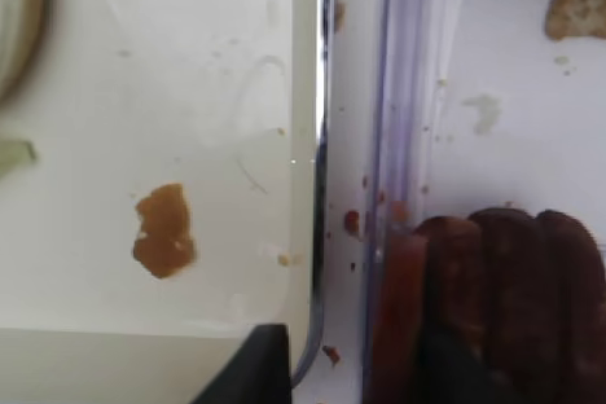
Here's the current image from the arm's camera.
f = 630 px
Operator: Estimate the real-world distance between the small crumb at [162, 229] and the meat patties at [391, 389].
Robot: 3.4 inches
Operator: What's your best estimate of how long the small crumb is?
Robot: 1.0 inches
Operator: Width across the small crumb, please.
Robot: 0.5 inches
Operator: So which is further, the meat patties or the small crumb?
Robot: The small crumb
